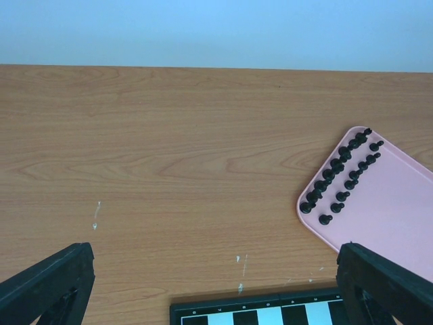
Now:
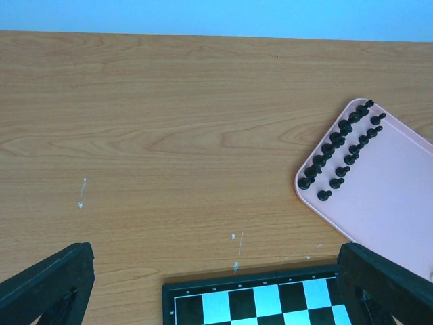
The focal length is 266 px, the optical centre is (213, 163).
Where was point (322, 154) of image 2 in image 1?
[323, 179]
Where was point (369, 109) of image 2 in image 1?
[367, 136]
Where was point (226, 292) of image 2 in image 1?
[231, 313]
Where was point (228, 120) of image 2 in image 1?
[233, 146]
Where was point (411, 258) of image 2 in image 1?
hidden
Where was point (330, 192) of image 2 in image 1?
[331, 217]
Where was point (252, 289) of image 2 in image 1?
[255, 310]
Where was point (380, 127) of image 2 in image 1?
[378, 154]
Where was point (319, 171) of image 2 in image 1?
[320, 196]
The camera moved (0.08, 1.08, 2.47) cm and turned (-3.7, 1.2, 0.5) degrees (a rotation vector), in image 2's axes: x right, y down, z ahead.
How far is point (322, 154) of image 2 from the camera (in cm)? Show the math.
In image 1: (323, 179)
Lens distortion: small
With the camera's turn undone = (323, 179) rotated by (3.7, -1.2, -0.5) degrees = (316, 161)
Parallax in y = 161 − 154 = 7 px, too small to triangulate
Estimated depth ≈ 40.6 cm
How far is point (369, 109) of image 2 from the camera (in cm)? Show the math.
In image 1: (367, 136)
Lens distortion: small
With the camera's turn undone = (367, 136) rotated by (3.7, -1.2, -0.5) degrees = (361, 118)
Parallax in y = 118 − 109 = 9 px, too small to triangulate
Estimated depth ≈ 44.1 cm
